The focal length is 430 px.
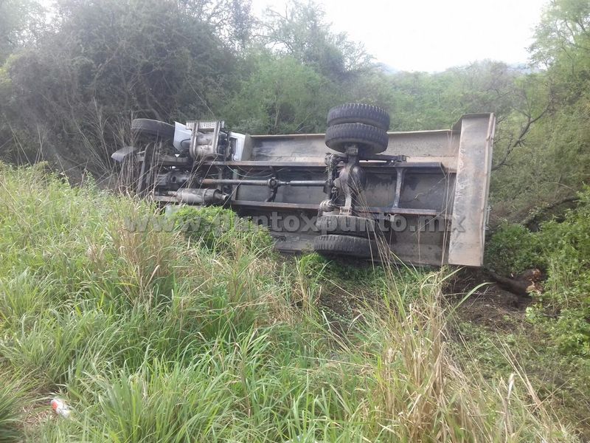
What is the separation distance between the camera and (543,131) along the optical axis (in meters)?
7.97

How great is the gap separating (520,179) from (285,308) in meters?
6.44

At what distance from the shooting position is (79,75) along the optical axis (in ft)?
29.4

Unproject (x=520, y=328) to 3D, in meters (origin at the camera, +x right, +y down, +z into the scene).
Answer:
(1.78, 0.84, 3.38)

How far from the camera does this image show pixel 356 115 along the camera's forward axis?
4.58 meters

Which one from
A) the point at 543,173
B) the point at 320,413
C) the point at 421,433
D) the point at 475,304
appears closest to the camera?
the point at 421,433

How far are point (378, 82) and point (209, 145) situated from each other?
30.8 feet

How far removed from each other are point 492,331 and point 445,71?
20463 mm

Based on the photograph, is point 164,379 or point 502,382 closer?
point 502,382

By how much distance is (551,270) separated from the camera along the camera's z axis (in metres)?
4.22

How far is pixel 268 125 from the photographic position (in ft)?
31.5

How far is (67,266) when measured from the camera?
3.13 metres

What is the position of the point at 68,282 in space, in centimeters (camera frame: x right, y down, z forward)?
(-162, 44, 307)

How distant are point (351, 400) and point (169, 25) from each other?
9.97 m

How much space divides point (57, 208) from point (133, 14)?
708 centimetres

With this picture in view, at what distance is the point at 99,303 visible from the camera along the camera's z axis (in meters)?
2.84

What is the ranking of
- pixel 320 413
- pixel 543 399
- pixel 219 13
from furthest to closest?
pixel 219 13 > pixel 543 399 > pixel 320 413

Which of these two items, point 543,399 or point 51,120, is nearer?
point 543,399

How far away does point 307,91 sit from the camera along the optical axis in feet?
34.2

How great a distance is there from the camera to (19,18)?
455 inches

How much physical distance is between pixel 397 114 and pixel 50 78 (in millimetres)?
8939

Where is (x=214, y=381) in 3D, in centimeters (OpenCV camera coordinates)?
(-40, 79, 213)

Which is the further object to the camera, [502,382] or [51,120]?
[51,120]
